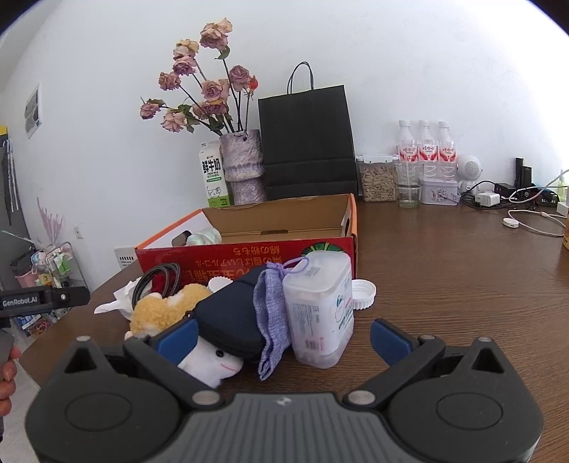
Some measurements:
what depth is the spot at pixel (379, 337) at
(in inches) It's roughly 4.5 in from the lens.
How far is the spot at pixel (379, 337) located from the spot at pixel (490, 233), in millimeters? 459 mm or so.
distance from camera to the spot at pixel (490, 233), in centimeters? Somewhere near 39.7 cm.
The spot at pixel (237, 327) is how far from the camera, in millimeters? Close to 193 mm.
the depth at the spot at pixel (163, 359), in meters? I'd estimate 0.071 m.
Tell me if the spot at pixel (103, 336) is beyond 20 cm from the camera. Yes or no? Yes.
